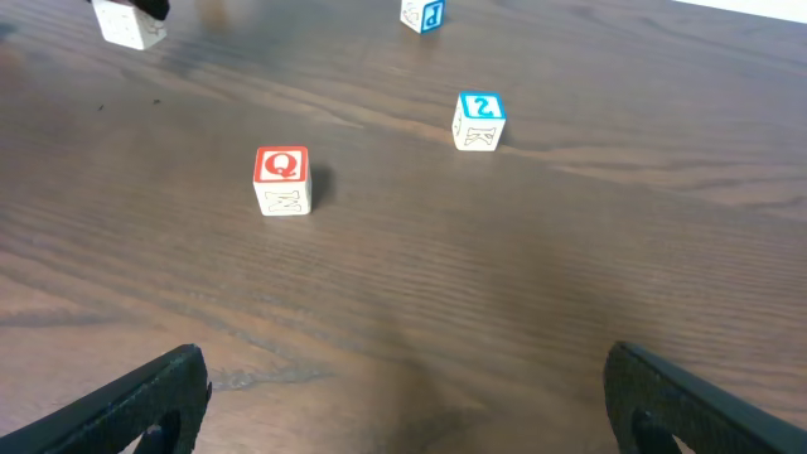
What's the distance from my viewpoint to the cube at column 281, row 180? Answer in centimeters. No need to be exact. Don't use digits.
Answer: twenty-three centimetres
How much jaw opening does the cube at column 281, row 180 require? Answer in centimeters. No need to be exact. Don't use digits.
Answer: three centimetres
